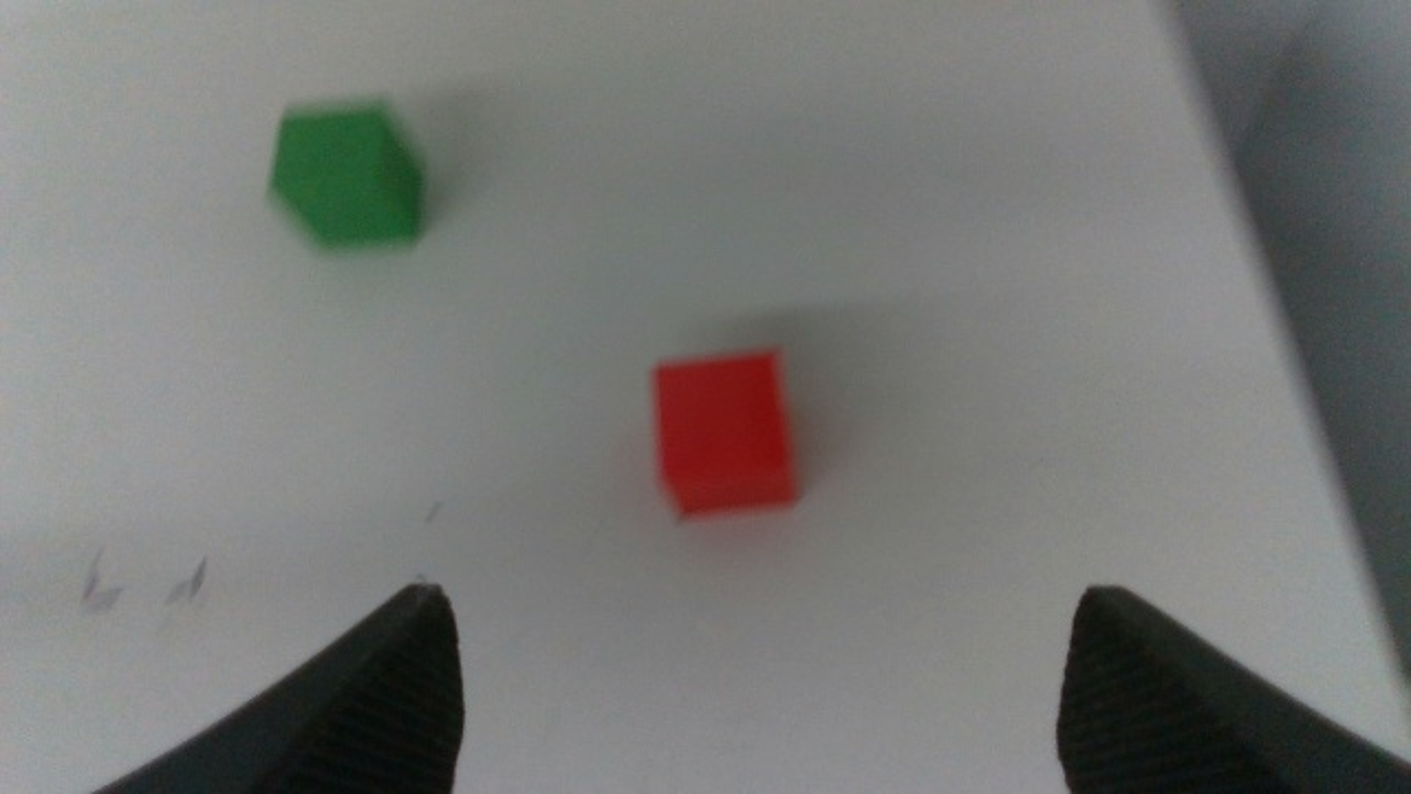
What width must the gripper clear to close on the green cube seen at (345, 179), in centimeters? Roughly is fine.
7
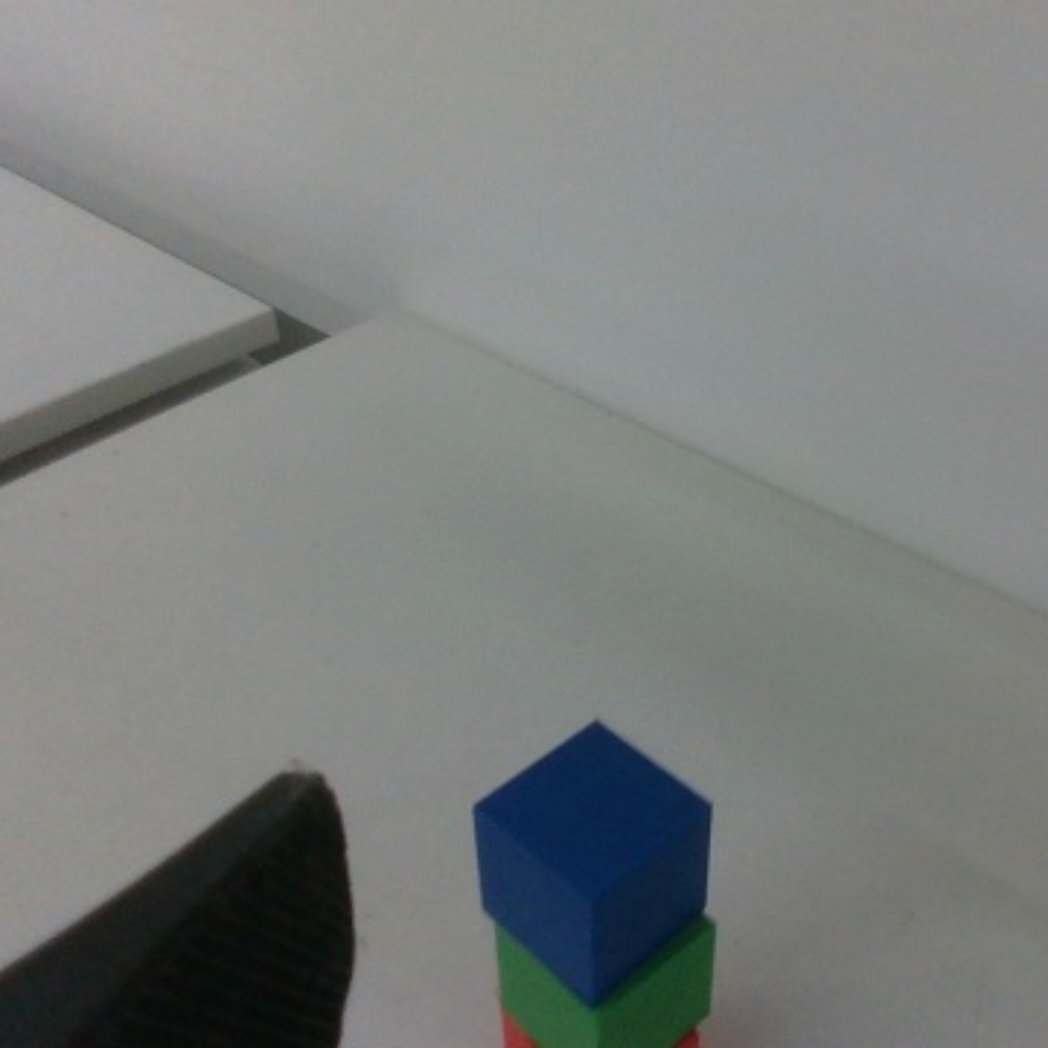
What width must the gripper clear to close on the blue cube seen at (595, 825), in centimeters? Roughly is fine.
7
